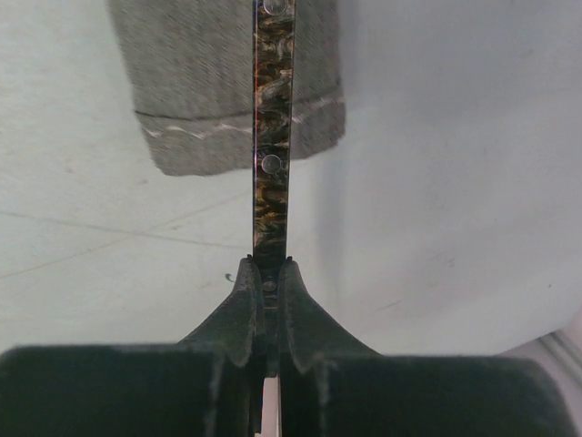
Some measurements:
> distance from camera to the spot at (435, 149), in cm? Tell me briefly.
Measured from the camera, the spot at (435, 149) is 27.1 centimetres away.
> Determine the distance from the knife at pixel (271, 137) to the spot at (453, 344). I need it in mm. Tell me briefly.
The knife at pixel (271, 137) and the spot at (453, 344) are 489 millimetres apart.
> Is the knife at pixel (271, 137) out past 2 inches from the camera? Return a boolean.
true
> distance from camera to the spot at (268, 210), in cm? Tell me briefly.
In this image, the depth of the spot at (268, 210) is roughly 13.2 centimetres.
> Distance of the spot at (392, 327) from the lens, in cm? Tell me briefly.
The distance between the lens and the spot at (392, 327) is 42.4 centimetres.
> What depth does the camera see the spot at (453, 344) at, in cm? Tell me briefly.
The spot at (453, 344) sits 51.7 centimetres from the camera.
